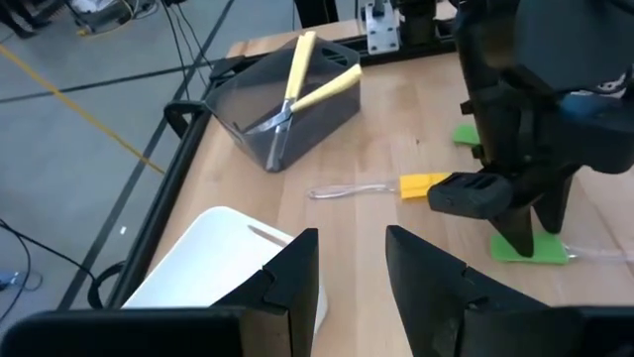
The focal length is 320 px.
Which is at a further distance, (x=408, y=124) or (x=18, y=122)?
(x=18, y=122)

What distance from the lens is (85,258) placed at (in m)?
1.575

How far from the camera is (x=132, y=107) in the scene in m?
2.438

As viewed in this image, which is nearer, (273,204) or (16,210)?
(273,204)

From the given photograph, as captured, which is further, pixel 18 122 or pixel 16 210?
pixel 18 122

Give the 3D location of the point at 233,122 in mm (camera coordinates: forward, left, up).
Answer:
(486, 131, 90)

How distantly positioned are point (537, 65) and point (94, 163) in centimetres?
249.6

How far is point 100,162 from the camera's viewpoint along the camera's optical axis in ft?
6.826

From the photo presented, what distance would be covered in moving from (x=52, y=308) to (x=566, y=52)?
194.5cm

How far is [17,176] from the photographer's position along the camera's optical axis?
2.194 metres

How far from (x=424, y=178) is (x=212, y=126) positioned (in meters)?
0.361

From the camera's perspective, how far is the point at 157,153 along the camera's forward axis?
6.529 feet

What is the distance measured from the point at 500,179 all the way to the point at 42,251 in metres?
2.189

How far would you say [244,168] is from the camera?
0.461m

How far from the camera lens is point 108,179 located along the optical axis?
1938 mm

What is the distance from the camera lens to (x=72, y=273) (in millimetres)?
1534

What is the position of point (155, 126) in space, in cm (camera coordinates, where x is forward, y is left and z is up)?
(219.6, 113.4, 38.0)
